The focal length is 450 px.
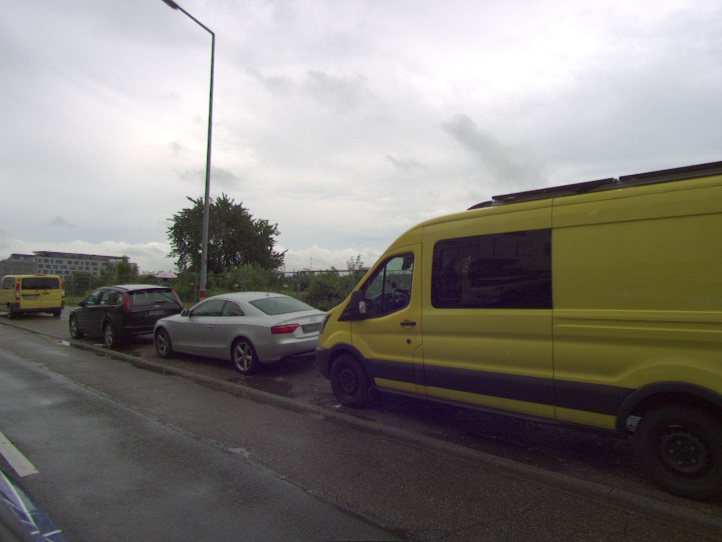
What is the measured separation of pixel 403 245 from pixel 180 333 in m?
5.80

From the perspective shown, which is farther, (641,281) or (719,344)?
(641,281)

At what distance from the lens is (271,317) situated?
7.89 meters

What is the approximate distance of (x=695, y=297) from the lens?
331cm

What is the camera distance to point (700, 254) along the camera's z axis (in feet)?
10.8

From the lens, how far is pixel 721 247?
3.22m

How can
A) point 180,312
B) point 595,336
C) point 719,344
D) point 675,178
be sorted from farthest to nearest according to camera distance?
1. point 180,312
2. point 595,336
3. point 675,178
4. point 719,344

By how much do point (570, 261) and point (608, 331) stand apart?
649 millimetres

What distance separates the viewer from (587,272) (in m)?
3.83

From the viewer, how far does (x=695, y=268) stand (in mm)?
3317

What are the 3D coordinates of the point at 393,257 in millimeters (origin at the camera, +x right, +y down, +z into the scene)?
(398, -165, 5430)

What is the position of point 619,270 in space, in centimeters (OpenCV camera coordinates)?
(213, 0, 365)

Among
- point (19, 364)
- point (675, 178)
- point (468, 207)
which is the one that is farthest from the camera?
point (19, 364)

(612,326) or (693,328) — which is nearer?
(693,328)

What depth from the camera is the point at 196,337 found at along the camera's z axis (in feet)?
28.9

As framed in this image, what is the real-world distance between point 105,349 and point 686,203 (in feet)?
38.5

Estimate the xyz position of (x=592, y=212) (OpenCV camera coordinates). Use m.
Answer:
(2.00, -0.49, 3.83)

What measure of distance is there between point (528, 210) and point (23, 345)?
41.7 ft

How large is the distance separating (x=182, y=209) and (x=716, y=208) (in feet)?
173

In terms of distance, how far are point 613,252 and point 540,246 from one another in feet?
1.98

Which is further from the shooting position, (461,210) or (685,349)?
(461,210)

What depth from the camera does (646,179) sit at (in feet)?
11.9

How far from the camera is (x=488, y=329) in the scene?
4442 mm
